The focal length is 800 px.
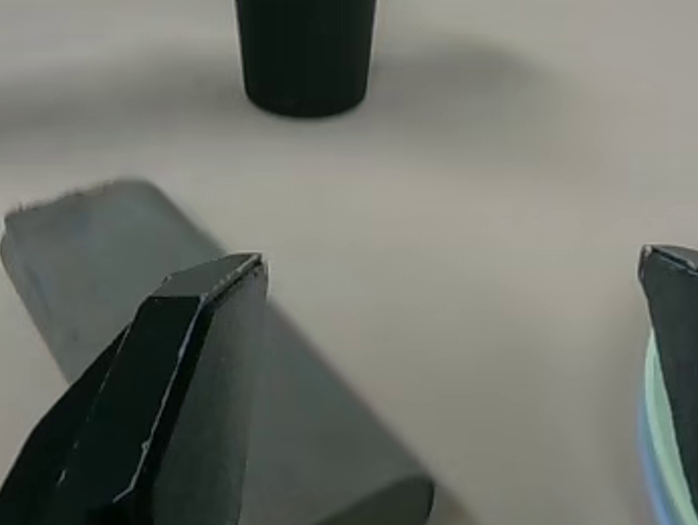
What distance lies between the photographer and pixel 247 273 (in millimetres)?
93

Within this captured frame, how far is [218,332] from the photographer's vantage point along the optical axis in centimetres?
7.9

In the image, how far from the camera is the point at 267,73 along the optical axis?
0.34m

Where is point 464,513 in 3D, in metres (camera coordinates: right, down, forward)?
(0.028, 0.060, 0.194)

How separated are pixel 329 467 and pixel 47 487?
0.11 m

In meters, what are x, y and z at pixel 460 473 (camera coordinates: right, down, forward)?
(0.028, 0.052, 0.203)

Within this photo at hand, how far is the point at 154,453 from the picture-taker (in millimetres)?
65

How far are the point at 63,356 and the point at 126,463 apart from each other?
148 mm

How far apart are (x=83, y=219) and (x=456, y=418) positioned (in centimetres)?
12.6

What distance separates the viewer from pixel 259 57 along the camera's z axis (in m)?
0.34

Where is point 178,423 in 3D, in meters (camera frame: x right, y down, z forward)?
(-0.014, 0.013, 0.068)

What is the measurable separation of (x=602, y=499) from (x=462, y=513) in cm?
3.6

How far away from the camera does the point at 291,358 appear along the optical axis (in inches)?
7.86

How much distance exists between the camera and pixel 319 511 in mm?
164

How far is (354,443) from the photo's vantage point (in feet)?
0.58

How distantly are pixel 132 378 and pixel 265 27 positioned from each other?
0.28 m

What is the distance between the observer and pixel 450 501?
0.645ft

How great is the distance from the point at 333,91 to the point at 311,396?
187 millimetres
